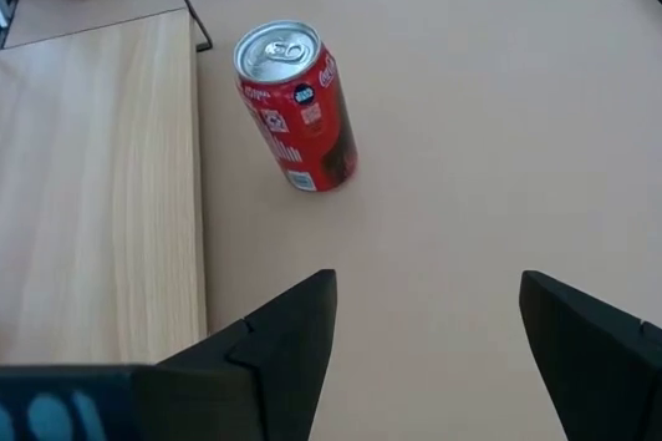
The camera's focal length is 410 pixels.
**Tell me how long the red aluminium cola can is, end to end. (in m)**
0.122

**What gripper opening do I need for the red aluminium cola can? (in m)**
0.059

